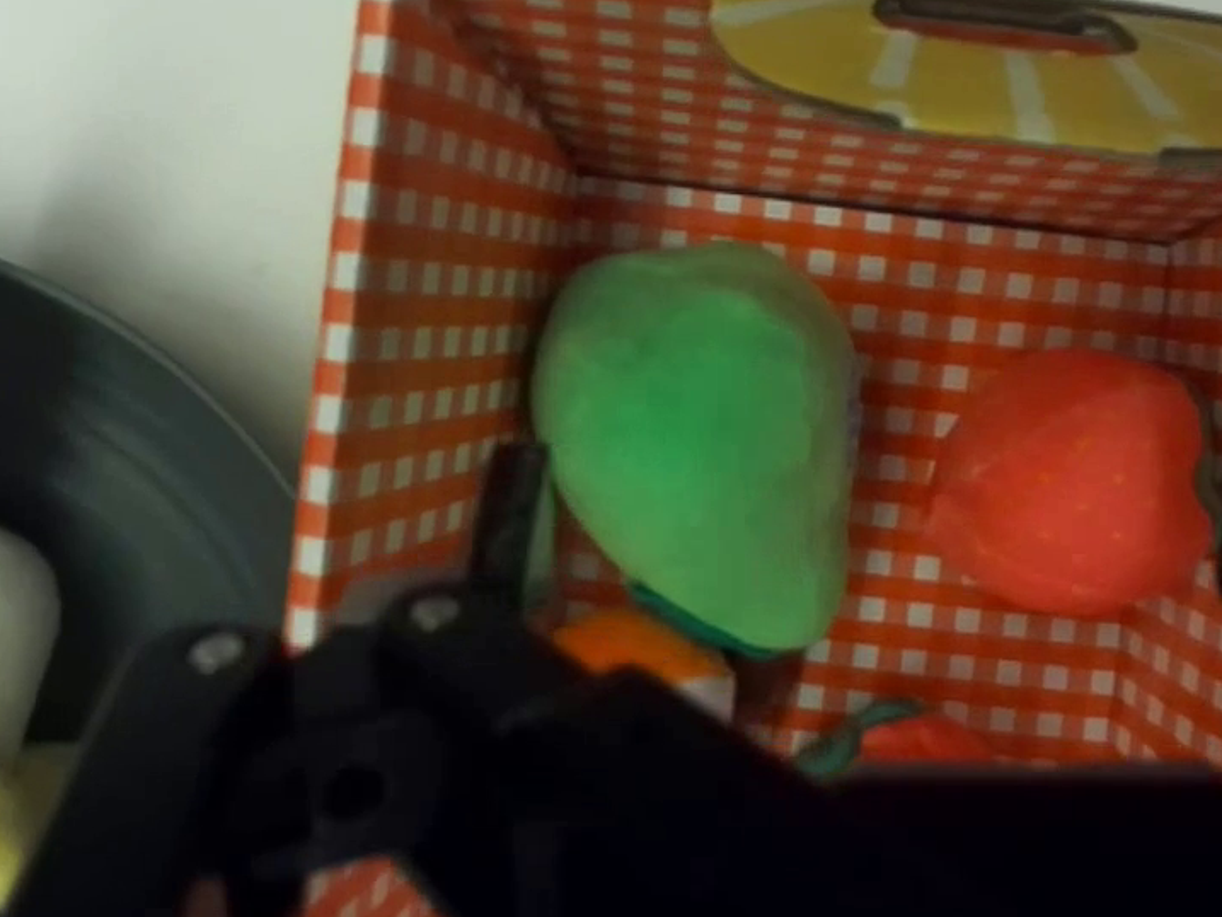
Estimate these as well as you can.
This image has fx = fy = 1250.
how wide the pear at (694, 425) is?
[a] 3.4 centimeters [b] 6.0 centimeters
[b] 6.0 centimeters

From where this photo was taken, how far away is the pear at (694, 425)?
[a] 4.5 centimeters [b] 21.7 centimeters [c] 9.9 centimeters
[b] 21.7 centimeters

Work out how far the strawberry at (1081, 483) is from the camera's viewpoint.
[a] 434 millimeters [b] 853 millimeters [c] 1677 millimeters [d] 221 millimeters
[d] 221 millimeters

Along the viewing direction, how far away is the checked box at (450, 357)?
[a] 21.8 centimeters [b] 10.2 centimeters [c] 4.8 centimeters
[a] 21.8 centimeters

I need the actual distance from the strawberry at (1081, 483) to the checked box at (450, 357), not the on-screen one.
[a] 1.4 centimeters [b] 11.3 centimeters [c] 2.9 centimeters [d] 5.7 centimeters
[b] 11.3 centimeters

